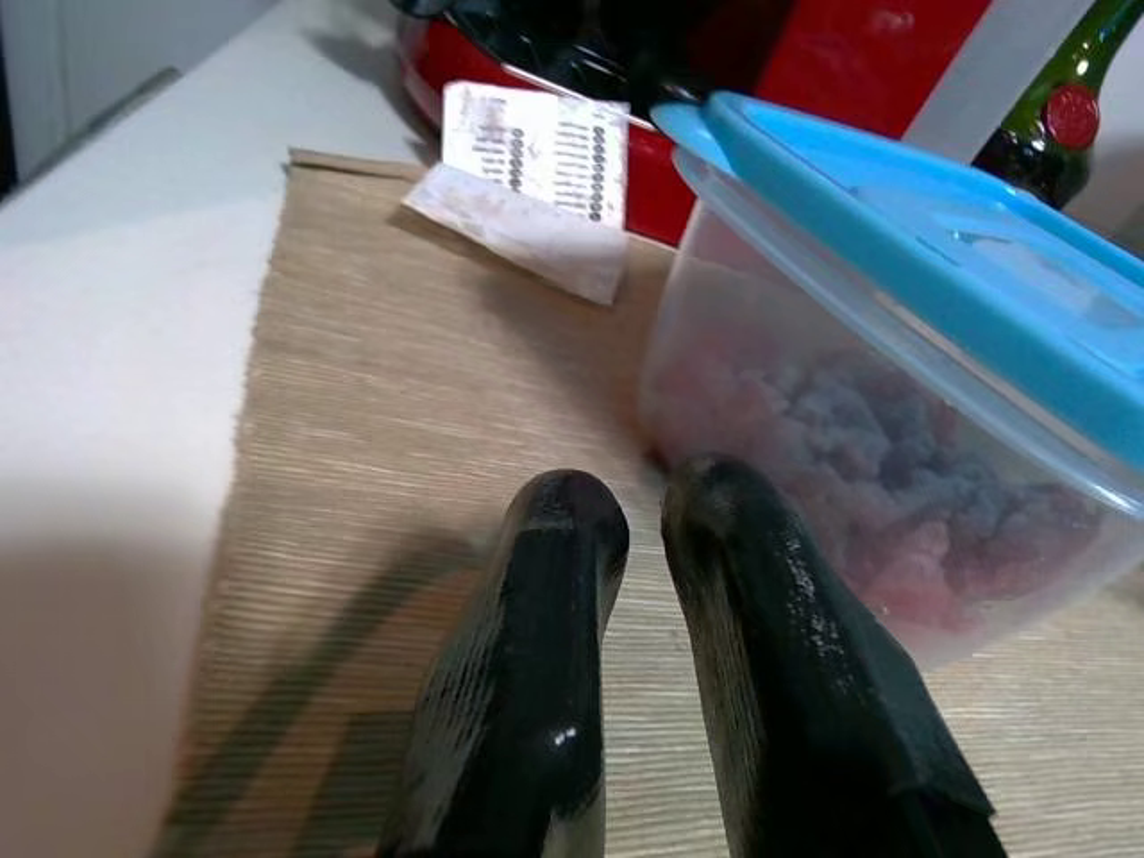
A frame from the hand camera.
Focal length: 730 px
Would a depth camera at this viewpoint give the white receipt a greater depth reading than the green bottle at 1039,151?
No
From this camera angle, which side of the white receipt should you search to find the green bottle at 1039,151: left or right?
Right
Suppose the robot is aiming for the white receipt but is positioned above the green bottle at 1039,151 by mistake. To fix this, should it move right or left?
Left
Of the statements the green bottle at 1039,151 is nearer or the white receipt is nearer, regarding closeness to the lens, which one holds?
The white receipt is nearer
